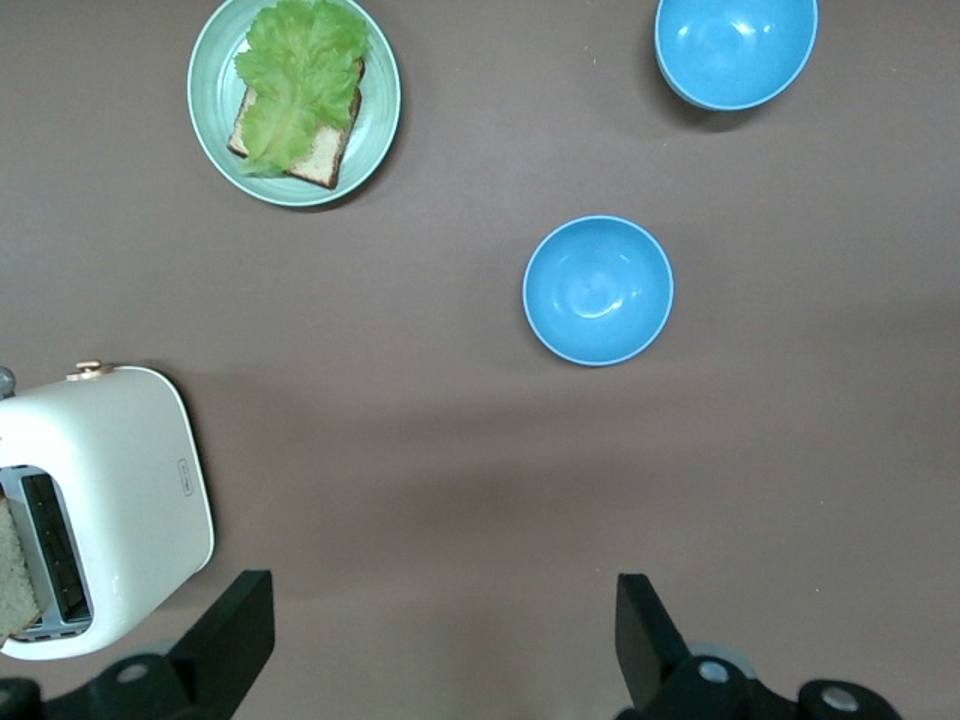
**Would the white toaster survive a crop that discards everything to the left of the gripper?**
no

**Suppose the white toaster was the goal and the gripper had been traveling to the right as the camera sees it. Has it overshot or stopped short?**
overshot

